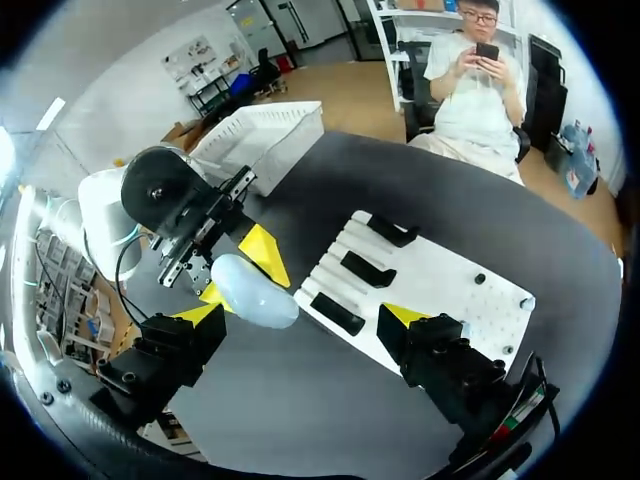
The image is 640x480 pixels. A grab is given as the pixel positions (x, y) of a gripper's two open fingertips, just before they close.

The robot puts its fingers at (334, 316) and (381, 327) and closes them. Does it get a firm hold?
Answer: No

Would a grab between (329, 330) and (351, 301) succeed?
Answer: Yes

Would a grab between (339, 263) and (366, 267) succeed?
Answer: No

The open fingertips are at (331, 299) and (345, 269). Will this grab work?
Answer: No

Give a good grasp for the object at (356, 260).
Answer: [[359, 290], [378, 260]]

